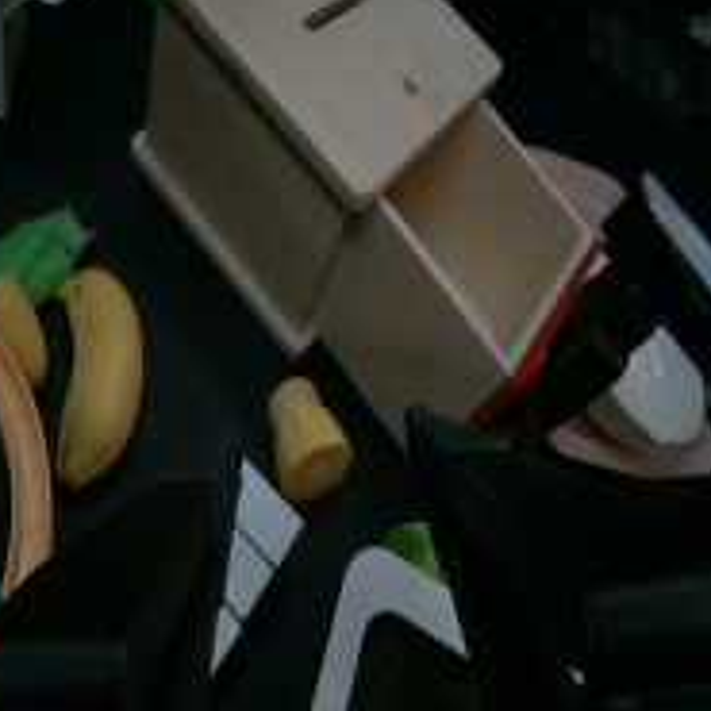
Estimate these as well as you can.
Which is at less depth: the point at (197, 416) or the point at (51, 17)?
the point at (197, 416)
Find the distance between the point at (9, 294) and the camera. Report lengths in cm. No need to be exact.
about 26 centimetres
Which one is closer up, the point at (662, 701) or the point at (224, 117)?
the point at (662, 701)
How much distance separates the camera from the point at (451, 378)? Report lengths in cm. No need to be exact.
about 29 centimetres
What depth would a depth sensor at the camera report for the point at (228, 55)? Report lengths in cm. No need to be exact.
about 27 centimetres
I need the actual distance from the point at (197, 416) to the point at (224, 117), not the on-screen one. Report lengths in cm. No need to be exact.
about 11 centimetres
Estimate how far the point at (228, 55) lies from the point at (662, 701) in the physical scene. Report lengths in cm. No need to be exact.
about 25 centimetres
